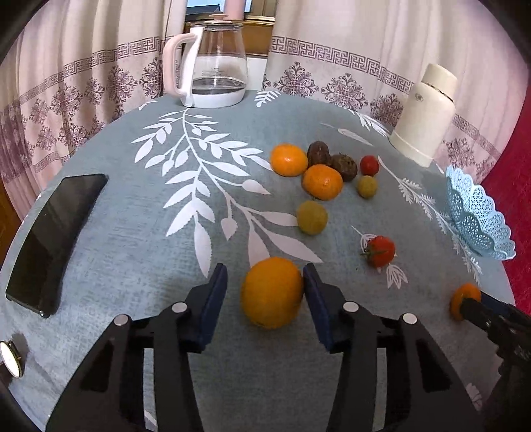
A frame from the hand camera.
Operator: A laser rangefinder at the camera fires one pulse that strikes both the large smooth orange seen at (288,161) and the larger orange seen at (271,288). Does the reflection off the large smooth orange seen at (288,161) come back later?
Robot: yes
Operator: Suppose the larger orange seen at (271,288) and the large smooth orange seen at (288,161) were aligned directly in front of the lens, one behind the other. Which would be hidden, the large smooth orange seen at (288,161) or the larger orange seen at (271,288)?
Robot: the large smooth orange
